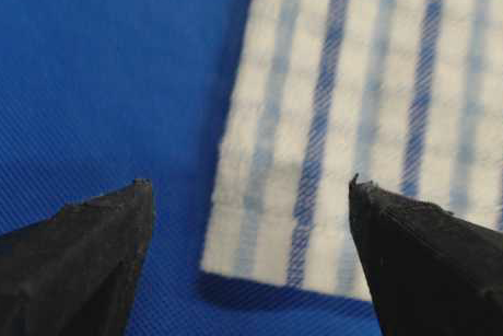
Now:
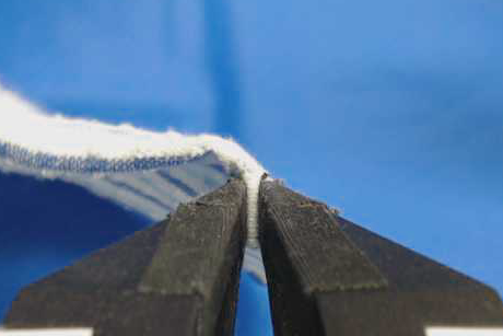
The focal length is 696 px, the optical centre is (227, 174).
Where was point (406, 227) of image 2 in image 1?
out of view
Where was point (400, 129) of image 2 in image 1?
out of view
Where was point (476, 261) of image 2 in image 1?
out of view
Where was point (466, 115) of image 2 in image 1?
out of view
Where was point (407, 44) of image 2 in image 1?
out of view
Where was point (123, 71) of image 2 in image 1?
out of view
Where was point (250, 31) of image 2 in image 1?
out of view
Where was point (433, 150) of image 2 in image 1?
out of view
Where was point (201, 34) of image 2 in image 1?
out of view
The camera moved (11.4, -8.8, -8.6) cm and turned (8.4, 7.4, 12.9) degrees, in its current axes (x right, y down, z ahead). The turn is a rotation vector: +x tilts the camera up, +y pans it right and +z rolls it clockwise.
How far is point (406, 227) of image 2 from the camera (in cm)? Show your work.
Same point in image 1: out of view, so can't triangulate
Depth by eye: about 32.4 cm
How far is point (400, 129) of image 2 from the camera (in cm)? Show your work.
Same point in image 1: out of view, so can't triangulate
Depth by eye: about 33.9 cm
